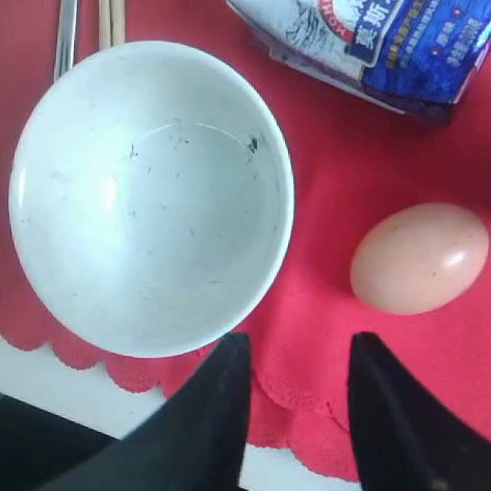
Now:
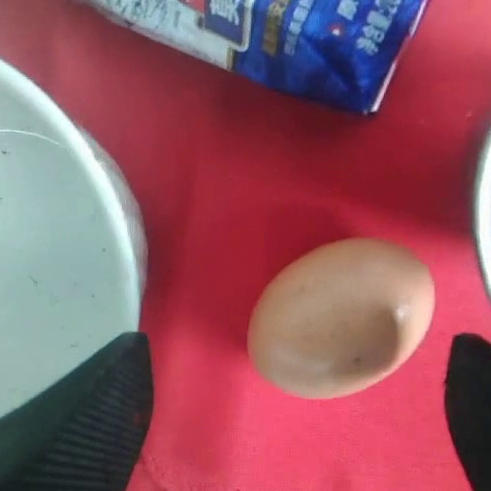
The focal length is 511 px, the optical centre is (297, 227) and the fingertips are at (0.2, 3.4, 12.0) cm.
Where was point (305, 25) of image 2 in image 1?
[415, 48]
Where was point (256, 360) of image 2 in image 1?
[355, 286]
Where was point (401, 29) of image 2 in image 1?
[474, 53]
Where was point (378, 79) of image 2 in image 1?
[457, 84]
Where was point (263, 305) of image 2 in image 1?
[362, 246]
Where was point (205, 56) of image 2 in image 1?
[344, 72]
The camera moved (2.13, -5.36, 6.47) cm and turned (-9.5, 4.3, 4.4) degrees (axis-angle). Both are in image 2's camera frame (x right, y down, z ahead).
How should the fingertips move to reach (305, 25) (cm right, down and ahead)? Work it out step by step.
Match in image 1: (415, 48)
Lens distortion: small
Corrected for the turn = (415, 48) rotated by (9.5, -4.3, -4.4) degrees = (364, -58)
Parallax in y = -58 - 25 = -83 px
Pixels from centre = -58 - 227 = -285 px
Depth = (focal length × move down - pixels from centre × move ahead) / parallax = (511 × (-5.36) - (-285) × 6.47) / (-83) = (-2738.96 - (-1843.95)) / (-83) = -895.01 / (-83) = 10.8 cm
Right of the camera = (x - centre x) × depth / focal length = (305 - 297) × 10.8 / 511 = 0.2 cm
Down from the camera = (y - centre y) × depth / focal length = (25 - 227) × 10.8 / 511 = -4.3 cm
From the fingertips = (right, down, depth) - fingertips = (0.2, -4.3, 10.8) - (0.2, 3.4, 12.0) = (0.0, -7.7, -1.2) cm
Would the fingertips close on that exact spot? no
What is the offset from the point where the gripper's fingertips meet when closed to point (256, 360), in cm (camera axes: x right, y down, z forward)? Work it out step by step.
Match in image 1: (355, 286)
Lens distortion: small
Corrected for the turn = (355, 286) rotated by (9.5, -4.3, -4.4) degrees = (317, 198)
Parallax in y = 198 - 360 = -162 px
Pixels from centre = 198 - 227 = -29 px
Depth = (focal length × move down - pixels from centre × move ahead) / parallax = (511 × (-5.36) - (-29) × 6.47) / (-162) = (-2738.96 - (-187.63)) / (-162) = -2551.33 / (-162) = 15.7 cm
Right of the camera = (x - centre x) × depth / focal length = (256 - 297) × 15.7 / 511 = -1.3 cm
Down from the camera = (y - centre y) × depth / focal length = (360 - 227) × 15.7 / 511 = 4.1 cm
From the fingertips = (right, down, depth) - fingertips = (-1.3, 4.1, 15.7) - (0.2, 3.4, 12.0) = (-1.5, 0.7, 3.7) cm
Would the fingertips close on that exact spot? no
